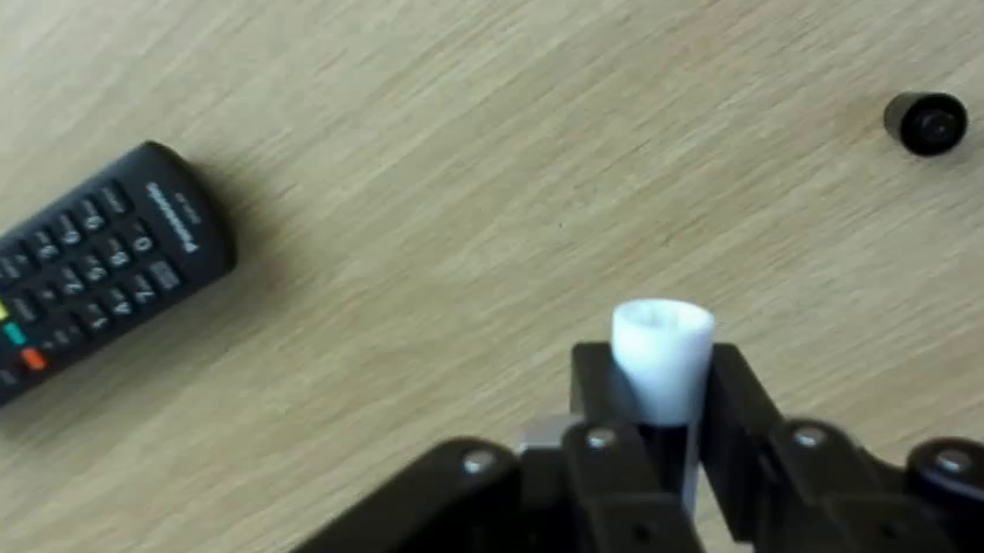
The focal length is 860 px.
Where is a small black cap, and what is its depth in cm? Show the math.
Pixel: (926, 122)
Opposite edges: (925, 92), (925, 156)
Size in the image = 156 - 92 = 64 px
Actual size ~ 1.8 cm
Distance = focal length * actual size / size in the image = 860 * 1.8 / 64 = 24.2 cm
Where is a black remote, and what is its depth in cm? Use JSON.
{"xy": [41, 292], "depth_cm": 29.6}
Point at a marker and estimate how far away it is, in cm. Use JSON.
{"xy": [663, 364], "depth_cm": 15.2}
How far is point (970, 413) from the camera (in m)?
0.29
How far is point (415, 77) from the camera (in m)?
0.28
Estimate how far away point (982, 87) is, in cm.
26.1
